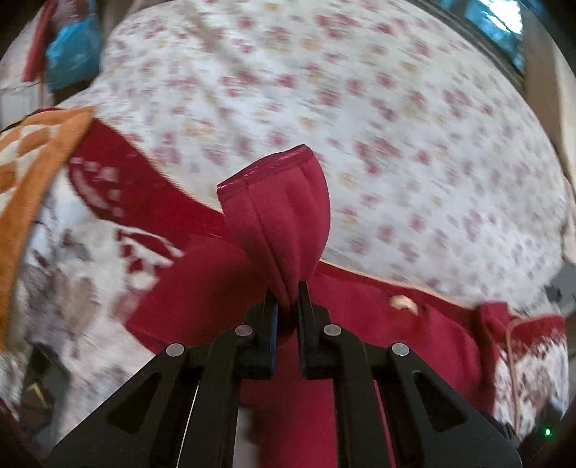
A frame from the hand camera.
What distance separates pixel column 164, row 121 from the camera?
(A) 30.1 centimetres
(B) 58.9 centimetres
(A) 30.1 centimetres
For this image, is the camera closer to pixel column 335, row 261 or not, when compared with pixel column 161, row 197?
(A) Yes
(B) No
(B) No
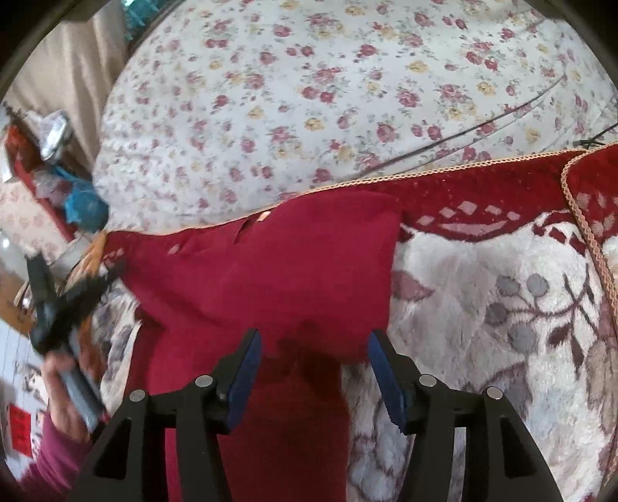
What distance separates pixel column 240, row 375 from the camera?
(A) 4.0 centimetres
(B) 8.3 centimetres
(B) 8.3 centimetres
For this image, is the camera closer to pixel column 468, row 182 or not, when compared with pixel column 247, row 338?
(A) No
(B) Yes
(A) No
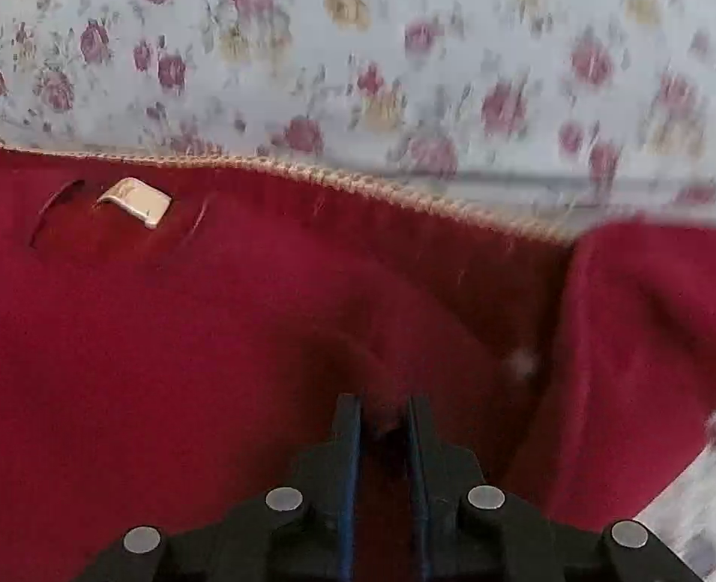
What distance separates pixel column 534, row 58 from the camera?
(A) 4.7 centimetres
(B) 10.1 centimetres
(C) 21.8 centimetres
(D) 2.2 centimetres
(C) 21.8 centimetres
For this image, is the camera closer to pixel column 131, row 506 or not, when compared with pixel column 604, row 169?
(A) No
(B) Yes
(B) Yes
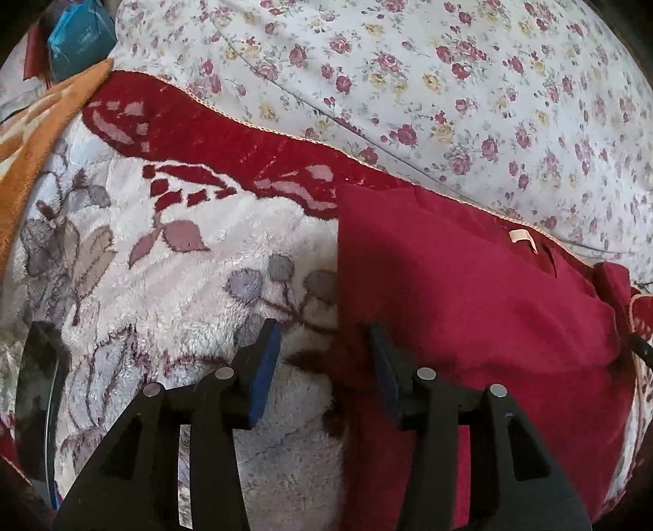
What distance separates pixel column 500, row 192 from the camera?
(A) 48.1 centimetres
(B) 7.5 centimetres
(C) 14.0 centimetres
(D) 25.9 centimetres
(D) 25.9 centimetres
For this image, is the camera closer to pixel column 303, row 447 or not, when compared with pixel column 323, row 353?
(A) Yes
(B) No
(A) Yes
